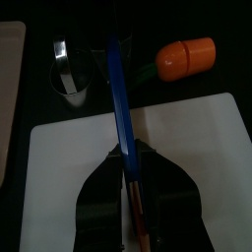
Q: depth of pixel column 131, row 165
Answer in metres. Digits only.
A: 0.121
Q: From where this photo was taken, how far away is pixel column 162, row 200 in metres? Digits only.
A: 0.071
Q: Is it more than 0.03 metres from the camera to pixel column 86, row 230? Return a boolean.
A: True
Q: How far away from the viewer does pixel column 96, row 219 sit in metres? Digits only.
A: 0.069
